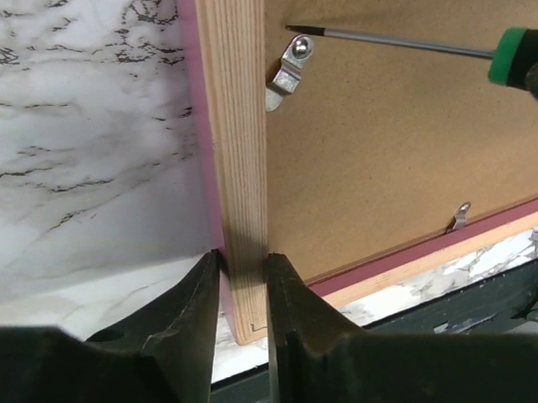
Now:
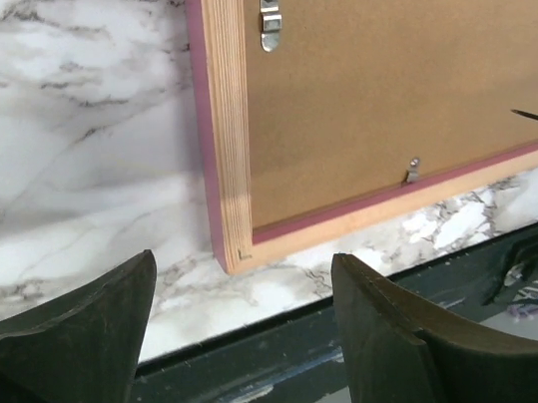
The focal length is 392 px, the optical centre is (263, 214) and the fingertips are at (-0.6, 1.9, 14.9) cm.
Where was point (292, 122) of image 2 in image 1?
[323, 186]
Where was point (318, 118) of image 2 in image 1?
[355, 178]
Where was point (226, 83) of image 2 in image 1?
[238, 168]
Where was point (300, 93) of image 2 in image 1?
[335, 155]
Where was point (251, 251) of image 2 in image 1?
[265, 323]
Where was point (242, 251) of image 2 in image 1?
[255, 324]
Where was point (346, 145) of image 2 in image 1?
[386, 201]
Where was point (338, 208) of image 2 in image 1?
[370, 264]
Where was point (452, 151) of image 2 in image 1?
[510, 190]
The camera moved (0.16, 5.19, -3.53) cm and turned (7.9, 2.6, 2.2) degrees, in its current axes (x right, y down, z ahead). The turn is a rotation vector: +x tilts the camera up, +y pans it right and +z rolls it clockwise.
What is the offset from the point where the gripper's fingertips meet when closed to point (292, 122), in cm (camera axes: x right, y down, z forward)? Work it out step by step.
In image 1: (323, 186)
Lens distortion: small
Without the rotation = (323, 186) rotated by (-7.9, -2.6, -2.2) degrees = (305, 238)
Parallax in y = 238 - 122 = 116 px
Pixels from centre = 238 - 214 = 24 px
Depth = (focal length × move down - pixels from centre × move ahead) / parallax = (392 × 5.19 - 24 × (-3.53)) / 116 = (2034.48 - (-84.72)) / 116 = 2119.2 / 116 = 18.3 cm
Right of the camera = (x - centre x) × depth / focal length = (292 - 263) × 18.3 / 392 = 1.4 cm
Down from the camera = (y - centre y) × depth / focal length = (122 - 214) × 18.3 / 392 = -4.3 cm
Offset = (right, down, depth) - fingertips = (1.4, -4.3, 18.3) - (-0.6, 1.9, 14.9) = (2.0, -6.2, 3.4) cm
Would the fingertips close on that exact spot? no
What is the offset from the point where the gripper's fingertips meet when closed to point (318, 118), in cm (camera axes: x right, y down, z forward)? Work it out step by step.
In image 1: (355, 178)
Lens distortion: small
Without the rotation = (355, 178) rotated by (-7.9, -2.6, -2.2) degrees = (336, 229)
Parallax in y = 229 - 118 = 111 px
Pixels from centre = 229 - 214 = 15 px
Depth = (focal length × move down - pixels from centre × move ahead) / parallax = (392 × 5.19 - 15 × (-3.53)) / 111 = (2034.48 - (-52.95)) / 111 = 2087.43 / 111 = 18.8 cm
Right of the camera = (x - centre x) × depth / focal length = (318 - 263) × 18.8 / 392 = 2.6 cm
Down from the camera = (y - centre y) × depth / focal length = (118 - 214) × 18.8 / 392 = -4.6 cm
Offset = (right, down, depth) - fingertips = (2.6, -4.6, 18.8) - (-0.6, 1.9, 14.9) = (3.2, -6.5, 3.9) cm
Would the fingertips close on that exact spot? no
